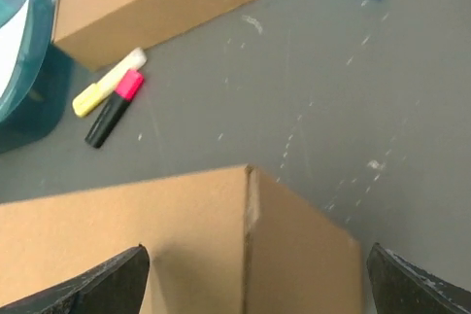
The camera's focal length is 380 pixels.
[request] Which way, and how far, should the hand shift sideways to be centered on the paper box seen at (116, 9)?
A: 17 cm left
B: 17 cm right
[reply] A
[request] how far forward must the claw go to be level with the paper box seen at (116, 9)
A: 76 cm
B: 36 cm
C: 25 cm
D: 52 cm
[reply] B
